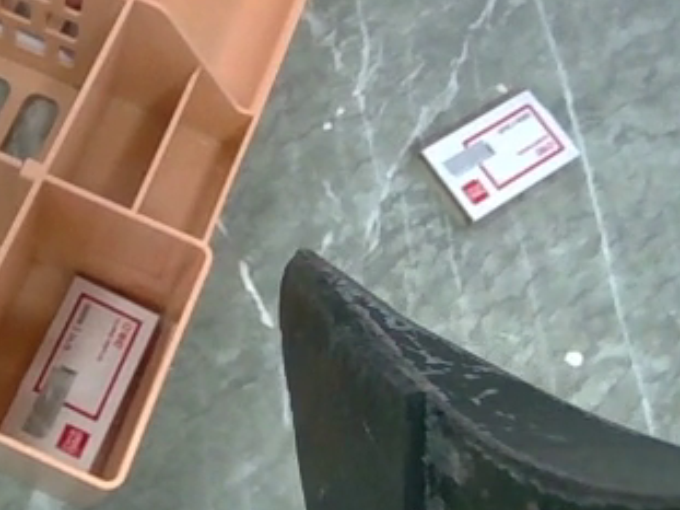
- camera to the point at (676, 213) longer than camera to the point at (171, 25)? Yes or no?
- Yes.
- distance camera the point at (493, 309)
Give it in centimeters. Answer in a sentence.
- The point at (493, 309) sits about 43.9cm away.
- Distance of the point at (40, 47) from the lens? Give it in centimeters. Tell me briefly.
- About 38.6cm.
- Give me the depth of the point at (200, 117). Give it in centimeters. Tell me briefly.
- Somewhere near 38.7cm.
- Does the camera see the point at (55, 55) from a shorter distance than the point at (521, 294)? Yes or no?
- Yes.
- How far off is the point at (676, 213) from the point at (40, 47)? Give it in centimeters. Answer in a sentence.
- My estimate is 30.5cm.
